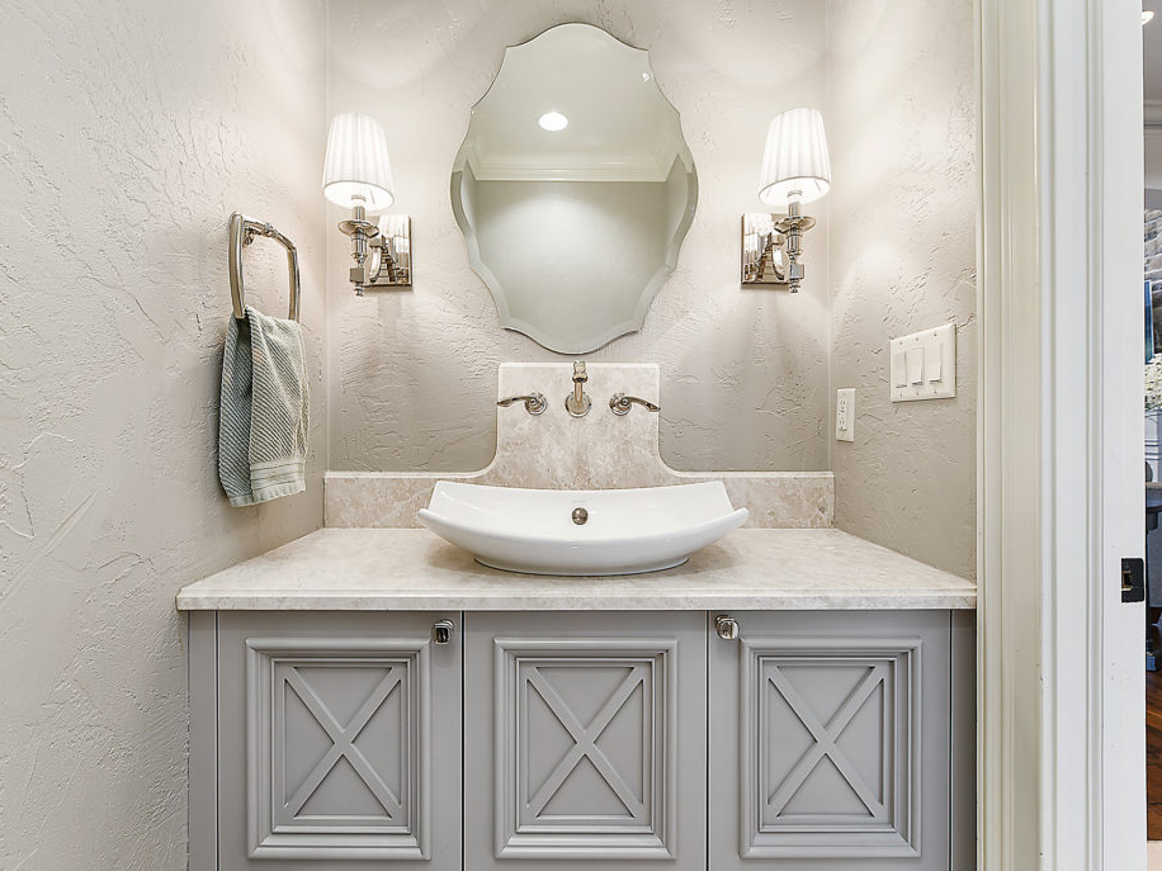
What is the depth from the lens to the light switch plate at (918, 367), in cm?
107.8
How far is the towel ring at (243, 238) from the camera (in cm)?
102.4
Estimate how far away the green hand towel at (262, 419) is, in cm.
104.6
